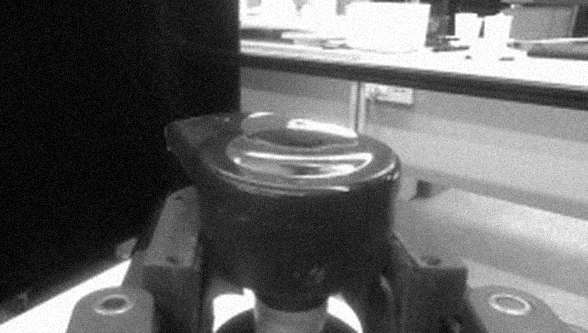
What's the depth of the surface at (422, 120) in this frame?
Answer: It's roughly 1.58 meters from the lens.
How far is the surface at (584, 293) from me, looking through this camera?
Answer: 1.59 meters from the camera.
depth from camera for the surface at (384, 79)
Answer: Maybe 1.13 meters.
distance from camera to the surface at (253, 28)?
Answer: The camera is 1.92 meters from the surface at (253, 28).
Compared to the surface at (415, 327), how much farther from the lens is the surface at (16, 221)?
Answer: 1.19 meters.
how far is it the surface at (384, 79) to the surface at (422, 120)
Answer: My estimate is 0.49 meters.
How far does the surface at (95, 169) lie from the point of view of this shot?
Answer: The surface at (95, 169) sits about 1.43 meters away.
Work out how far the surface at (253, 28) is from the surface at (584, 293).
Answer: They're about 1.44 meters apart.
